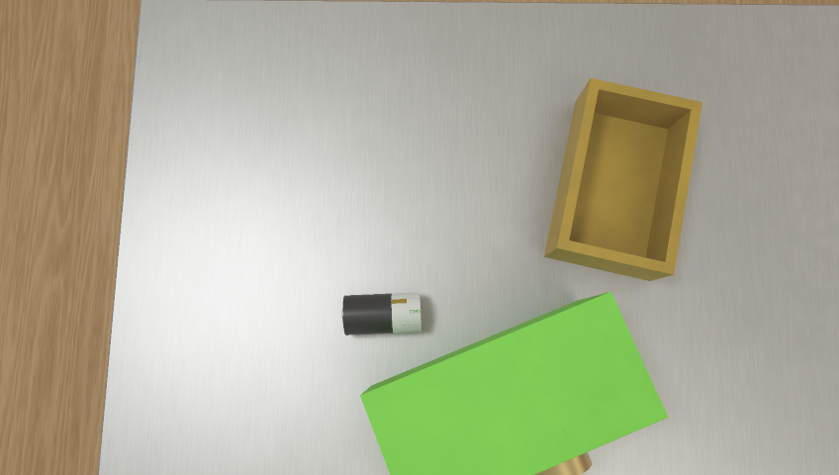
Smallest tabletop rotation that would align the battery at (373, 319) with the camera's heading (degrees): 88
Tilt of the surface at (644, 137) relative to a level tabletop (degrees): 0
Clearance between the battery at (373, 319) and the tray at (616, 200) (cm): 8.9
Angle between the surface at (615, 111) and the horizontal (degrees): 90
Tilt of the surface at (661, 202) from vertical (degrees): 0
